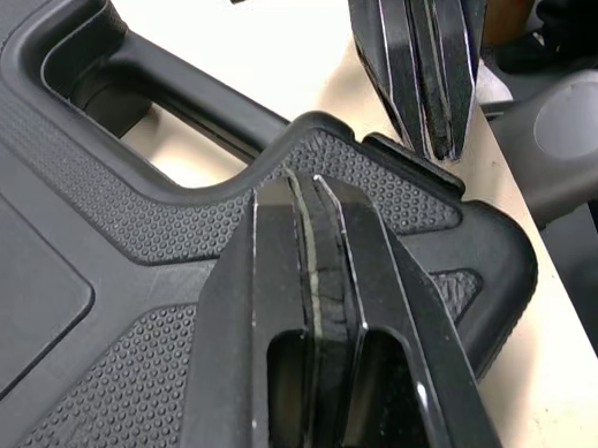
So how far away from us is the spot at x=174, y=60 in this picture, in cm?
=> roughly 18.0 centimeters
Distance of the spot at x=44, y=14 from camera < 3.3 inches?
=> no
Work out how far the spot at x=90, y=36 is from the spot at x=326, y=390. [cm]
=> roughly 16.9 centimeters
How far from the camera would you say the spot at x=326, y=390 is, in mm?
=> roughly 62 millimeters
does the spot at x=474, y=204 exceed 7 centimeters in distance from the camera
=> yes
